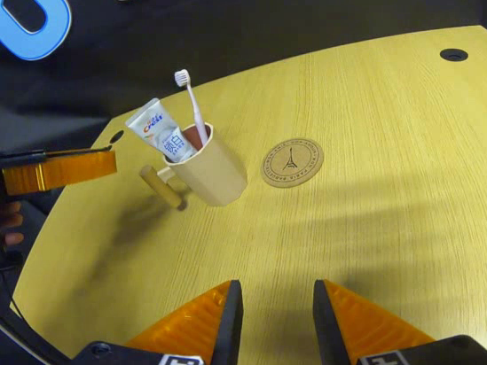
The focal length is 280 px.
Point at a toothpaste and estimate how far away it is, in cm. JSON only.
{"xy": [153, 124], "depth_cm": 31.5}
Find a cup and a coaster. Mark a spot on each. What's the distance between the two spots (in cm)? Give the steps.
Cup: pixel (212, 173), depth: about 36.1 cm
Coaster: pixel (294, 159), depth: about 38.9 cm
Difference in the image plane: about 11.0 cm
Depth difference = 38.9 - 36.1 = 2.8 cm
Distance = sqrt(difference in the image plane^2 + depth difference^2) = sqrt(11.0^2 + 2.8^2) = 11.4 cm
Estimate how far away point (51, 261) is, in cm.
47.4
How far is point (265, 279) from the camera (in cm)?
27.7
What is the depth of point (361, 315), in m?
0.106
